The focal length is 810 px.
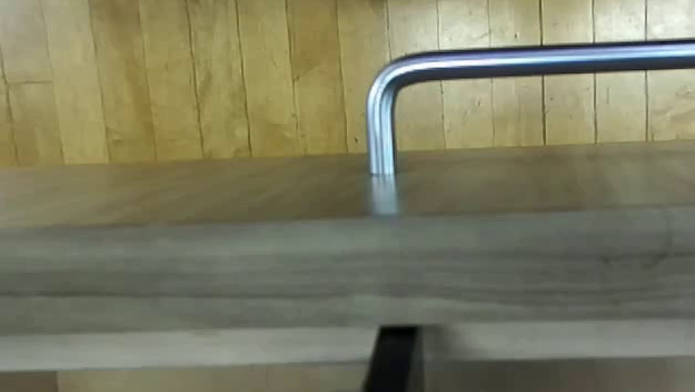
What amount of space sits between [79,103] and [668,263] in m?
0.984

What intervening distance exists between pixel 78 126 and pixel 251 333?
944 mm

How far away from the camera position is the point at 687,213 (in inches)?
5.27

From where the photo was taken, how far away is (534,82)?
0.912 m

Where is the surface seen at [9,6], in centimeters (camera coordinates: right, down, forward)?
(-38.5, -21.9, 104.5)

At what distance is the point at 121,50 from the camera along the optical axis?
3.350 ft

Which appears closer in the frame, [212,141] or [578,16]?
[578,16]

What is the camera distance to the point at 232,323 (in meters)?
0.156

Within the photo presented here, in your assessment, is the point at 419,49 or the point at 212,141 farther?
the point at 212,141

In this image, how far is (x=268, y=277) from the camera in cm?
15.3

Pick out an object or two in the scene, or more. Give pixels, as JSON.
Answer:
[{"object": "handle", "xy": [578, 59]}]

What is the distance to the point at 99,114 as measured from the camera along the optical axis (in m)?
1.037

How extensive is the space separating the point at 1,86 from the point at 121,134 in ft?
0.503

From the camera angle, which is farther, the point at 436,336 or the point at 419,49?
the point at 419,49

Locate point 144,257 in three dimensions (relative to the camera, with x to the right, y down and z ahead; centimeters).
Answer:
(-3.6, 1.2, 15.7)

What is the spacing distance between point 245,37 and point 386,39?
0.164 m

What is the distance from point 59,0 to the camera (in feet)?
3.380

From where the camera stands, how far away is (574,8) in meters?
0.892
